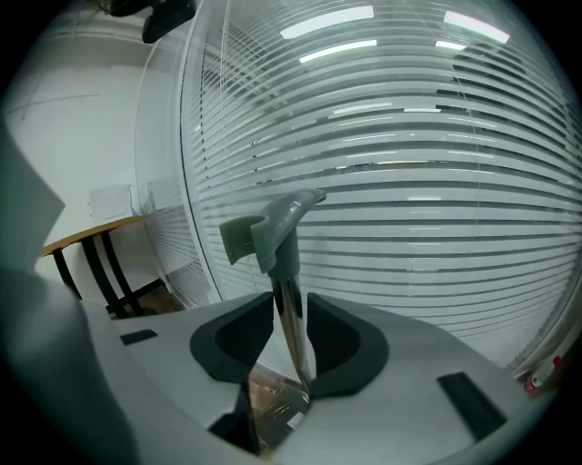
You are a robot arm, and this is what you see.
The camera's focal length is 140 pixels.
Question: Tell me the distance between the camera and the metal shaft. Give it in centimetres.
Answer: 9.5

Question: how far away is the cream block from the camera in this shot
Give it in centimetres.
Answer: not in this picture

